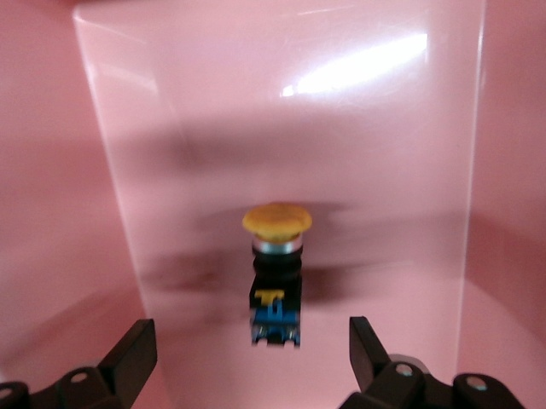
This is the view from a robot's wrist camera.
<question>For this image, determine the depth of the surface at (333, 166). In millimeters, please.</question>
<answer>197</answer>
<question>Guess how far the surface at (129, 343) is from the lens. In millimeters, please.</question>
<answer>127</answer>
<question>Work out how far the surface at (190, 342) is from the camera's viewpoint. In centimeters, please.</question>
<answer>25.0</answer>
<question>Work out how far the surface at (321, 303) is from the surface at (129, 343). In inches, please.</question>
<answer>5.2</answer>
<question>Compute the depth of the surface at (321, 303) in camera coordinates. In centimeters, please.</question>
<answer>22.6</answer>
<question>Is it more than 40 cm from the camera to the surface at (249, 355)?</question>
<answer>no</answer>
